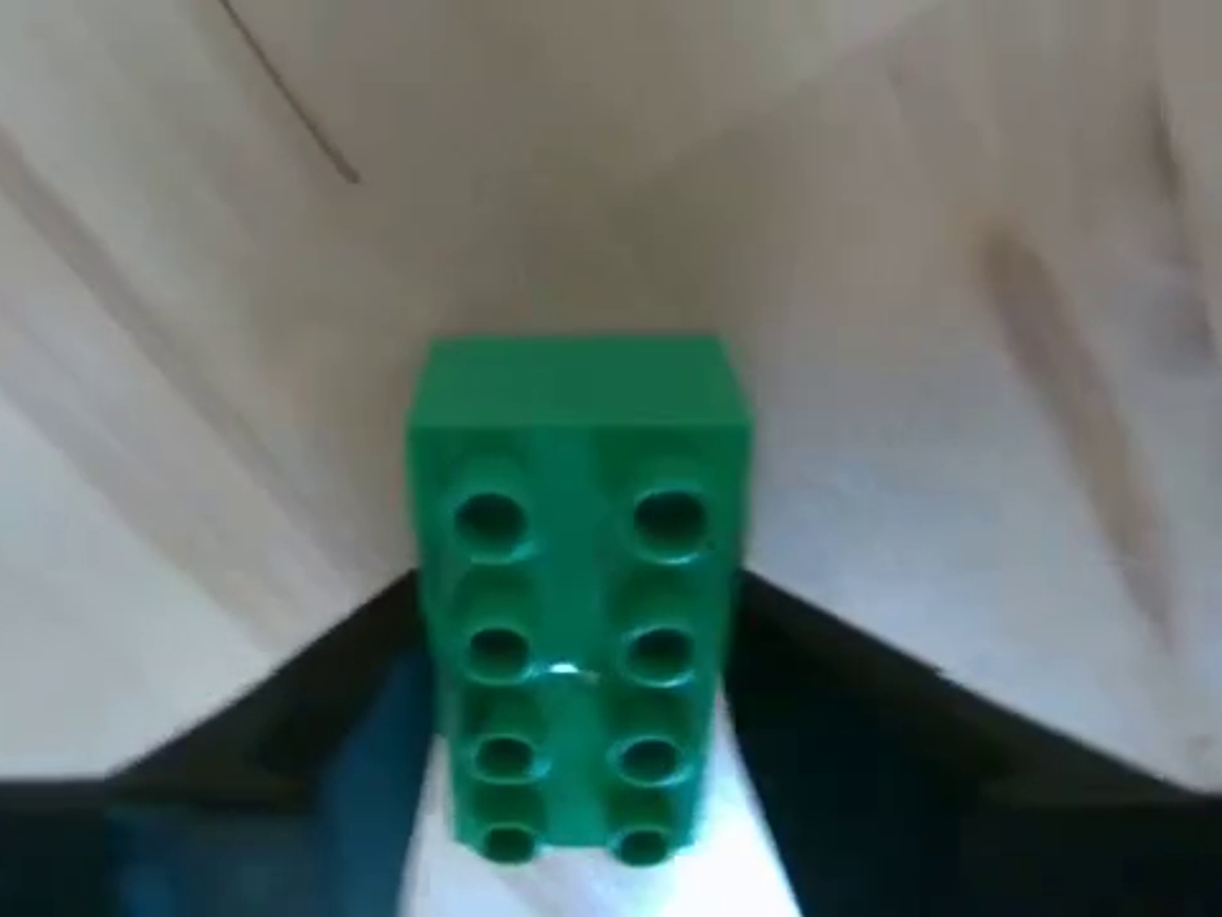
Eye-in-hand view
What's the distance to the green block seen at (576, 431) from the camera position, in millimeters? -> Approximately 75 mm.
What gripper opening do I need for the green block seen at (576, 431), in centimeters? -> The green block seen at (576, 431): about 3.1 cm.
